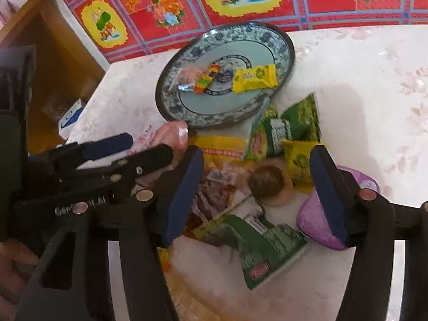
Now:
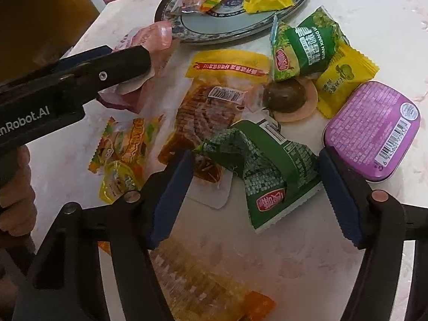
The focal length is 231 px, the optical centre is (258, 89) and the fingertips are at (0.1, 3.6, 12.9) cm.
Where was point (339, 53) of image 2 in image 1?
[313, 140]
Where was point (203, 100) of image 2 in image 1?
[203, 181]
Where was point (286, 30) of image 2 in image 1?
[268, 118]
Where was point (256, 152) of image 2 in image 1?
[244, 240]
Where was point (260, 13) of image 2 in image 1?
[249, 92]
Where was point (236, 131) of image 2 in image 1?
[227, 226]
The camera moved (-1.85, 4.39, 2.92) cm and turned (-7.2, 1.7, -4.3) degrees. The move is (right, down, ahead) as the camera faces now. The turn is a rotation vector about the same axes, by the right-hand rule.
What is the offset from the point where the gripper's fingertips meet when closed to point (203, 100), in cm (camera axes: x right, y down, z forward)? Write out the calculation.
Same point in image 1: (203, 181)
Lens distortion: too large to triangulate
Depth ≈ 16.3 cm
Right of the camera = (x − centre x) × depth / focal length = (203 − 258) × 16.3 / 231 = -3.9 cm
Down from the camera = (y − centre y) × depth / focal length = (100 − 89) × 16.3 / 231 = 0.8 cm
Offset = (right, down, depth) − fingertips = (-3.9, 0.8, 16.3) − (0.1, 3.6, 12.9) = (-4.0, -2.8, 3.4) cm
Between the fingers? no
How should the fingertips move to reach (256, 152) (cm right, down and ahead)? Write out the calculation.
Same point in image 1: (244, 240)
Lens distortion: too large to triangulate
Depth ≈ 10.5 cm
Right of the camera = (x − centre x) × depth / focal length = (256 − 258) × 10.5 / 231 = -0.1 cm
Down from the camera = (y − centre y) × depth / focal length = (152 − 89) × 10.5 / 231 = 2.9 cm
Offset = (right, down, depth) − fingertips = (-0.1, 2.9, 10.5) − (0.1, 3.6, 12.9) = (-0.2, -0.7, -2.4) cm
Between the fingers? maybe
